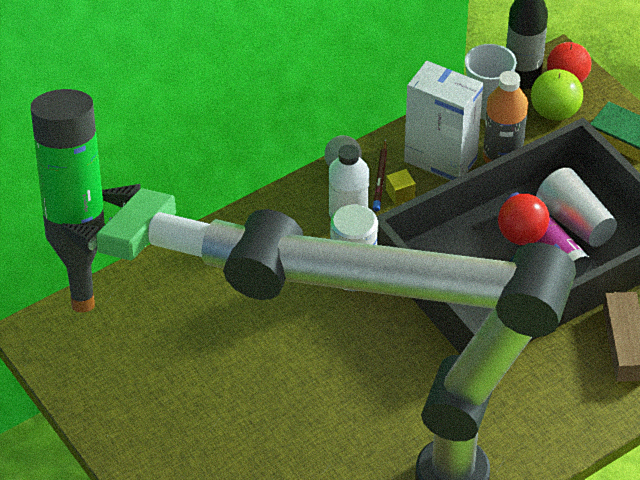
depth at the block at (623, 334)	2.73 m
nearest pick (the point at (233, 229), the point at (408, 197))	the point at (233, 229)
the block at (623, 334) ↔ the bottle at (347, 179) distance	0.46 m
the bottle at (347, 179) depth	2.84 m
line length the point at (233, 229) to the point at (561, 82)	0.84 m
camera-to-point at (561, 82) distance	3.01 m
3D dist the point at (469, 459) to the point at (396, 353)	0.26 m
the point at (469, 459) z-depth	2.54 m
